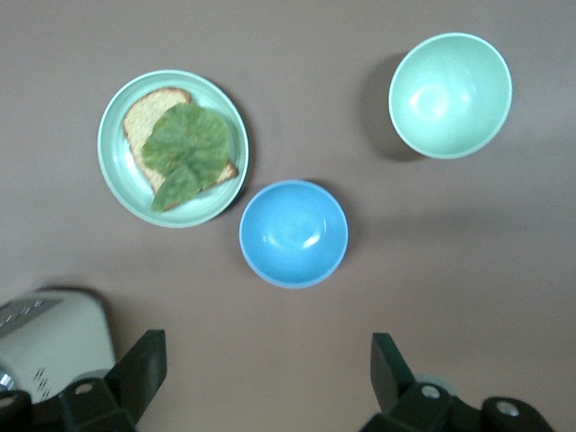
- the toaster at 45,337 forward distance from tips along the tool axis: 9 inches
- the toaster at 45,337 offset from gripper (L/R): 11 inches to the left
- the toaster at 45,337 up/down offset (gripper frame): 4 inches down
